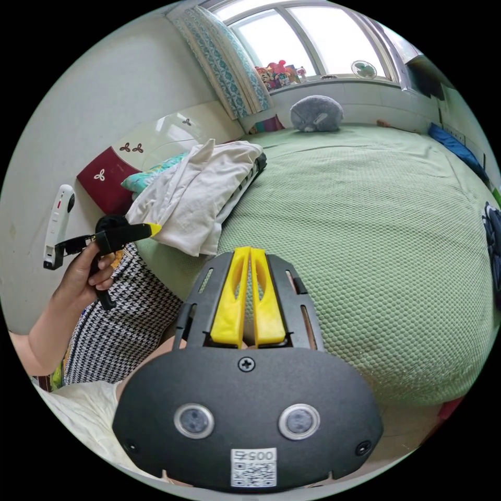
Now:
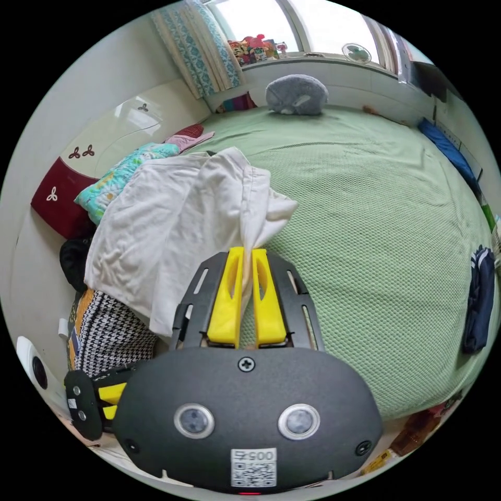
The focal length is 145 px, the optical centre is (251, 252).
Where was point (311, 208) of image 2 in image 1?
[322, 180]
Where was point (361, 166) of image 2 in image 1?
[365, 155]
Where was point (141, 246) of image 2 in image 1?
[185, 191]
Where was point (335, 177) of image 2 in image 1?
[342, 162]
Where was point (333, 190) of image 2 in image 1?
[341, 169]
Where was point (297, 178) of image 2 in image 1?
[312, 165]
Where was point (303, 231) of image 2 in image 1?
[315, 192]
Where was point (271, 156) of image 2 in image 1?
[292, 156]
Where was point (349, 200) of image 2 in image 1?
[354, 174]
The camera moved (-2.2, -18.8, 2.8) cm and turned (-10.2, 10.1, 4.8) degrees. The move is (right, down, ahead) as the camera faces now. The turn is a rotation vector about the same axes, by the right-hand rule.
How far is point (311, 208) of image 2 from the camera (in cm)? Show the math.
Same point in image 1: (322, 180)
Lens distortion: too large to triangulate
Estimated depth: about 33.2 cm
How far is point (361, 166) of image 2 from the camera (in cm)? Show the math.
Same point in image 1: (365, 155)
Lens distortion: too large to triangulate
Estimated depth: about 34.1 cm
